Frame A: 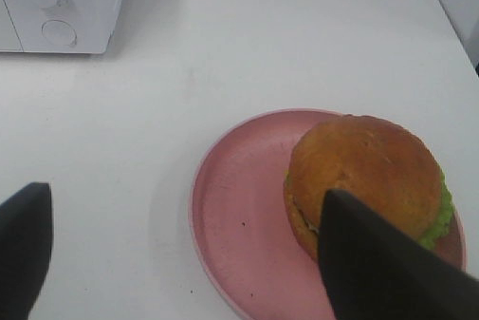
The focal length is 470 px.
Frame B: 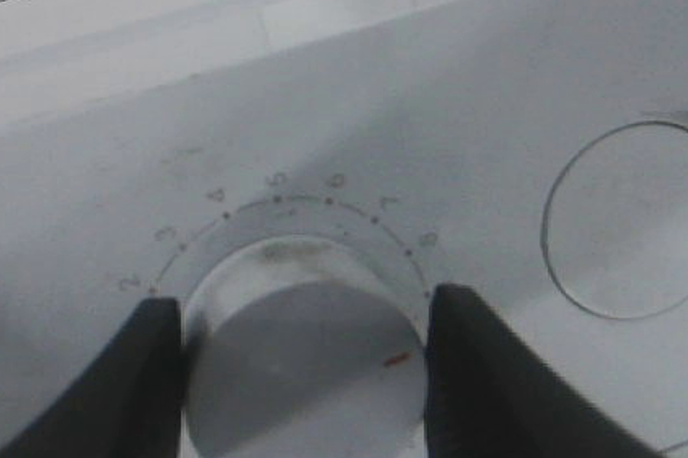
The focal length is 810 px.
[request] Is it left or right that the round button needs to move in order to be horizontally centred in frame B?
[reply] left
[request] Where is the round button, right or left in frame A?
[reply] left
